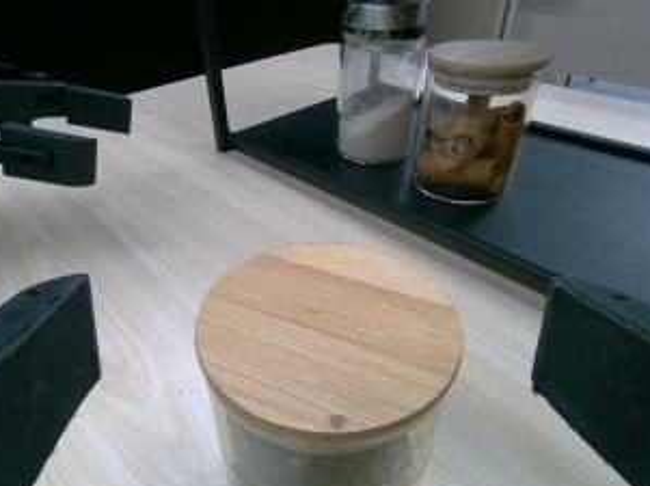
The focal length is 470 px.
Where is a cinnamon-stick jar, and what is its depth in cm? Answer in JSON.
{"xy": [484, 70], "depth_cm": 28.8}
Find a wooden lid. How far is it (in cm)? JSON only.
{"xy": [329, 340], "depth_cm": 13.4}
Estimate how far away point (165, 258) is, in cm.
33.1
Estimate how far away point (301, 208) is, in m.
0.377
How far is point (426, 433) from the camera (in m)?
0.126
